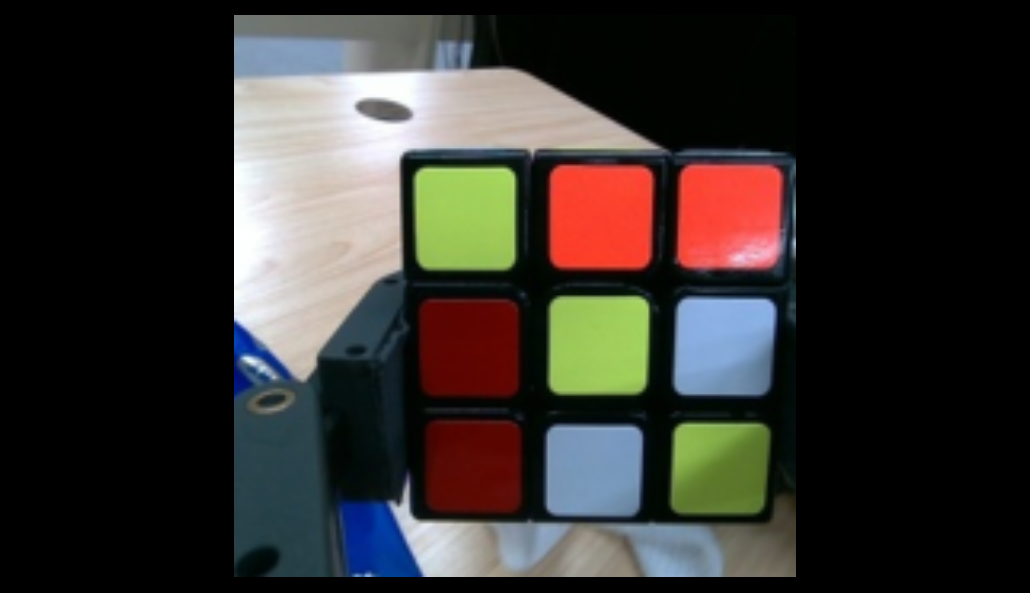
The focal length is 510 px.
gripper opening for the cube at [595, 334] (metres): 0.059
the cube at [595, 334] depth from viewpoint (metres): 0.083
